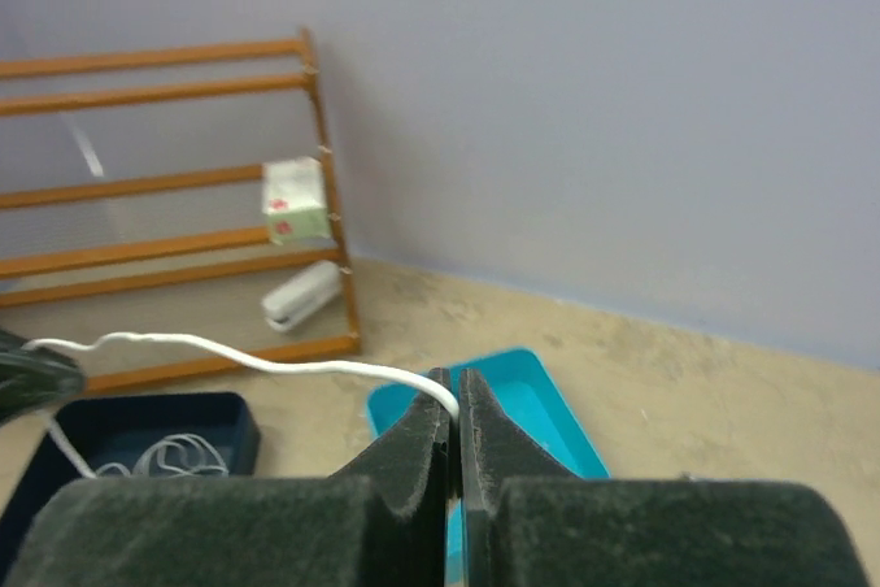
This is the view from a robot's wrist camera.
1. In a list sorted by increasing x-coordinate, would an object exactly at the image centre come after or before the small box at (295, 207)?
After
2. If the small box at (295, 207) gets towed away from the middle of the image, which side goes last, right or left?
Right
